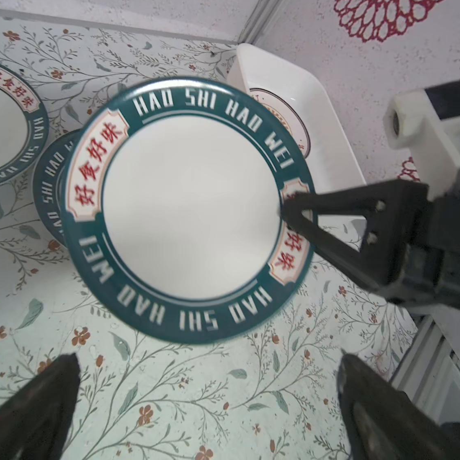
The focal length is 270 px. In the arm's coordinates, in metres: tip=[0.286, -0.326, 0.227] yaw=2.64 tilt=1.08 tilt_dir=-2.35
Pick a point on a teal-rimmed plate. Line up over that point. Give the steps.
Teal-rimmed plate: pixel (188, 164)
Going straight down, the gripper lands at: (105, 380)
Gap right in the picture ≈ 0.006 m
Gap up in the picture ≈ 0.126 m
Picture right, in the arm's axes = (cos(yaw), sin(yaw)) = (cos(2.64), sin(2.64)) = (-0.877, 0.481)
Picture up, in the arm's axes = (-sin(yaw), cos(yaw)) = (-0.481, -0.877)
Move = gap right * picture right + gap up * picture up = 0.006 * (-0.877, 0.481) + 0.126 * (-0.481, -0.877) = (-0.066, -0.108) m
New position = tip + move = (0.286, -0.326) + (-0.066, -0.108) = (0.220, -0.434) m
Distance to move = sqrt((-0.066)^2 + (-0.108)^2) = 0.127 m
Lined up already (within 0.02 m)? 0.127 >= 0.02, so no
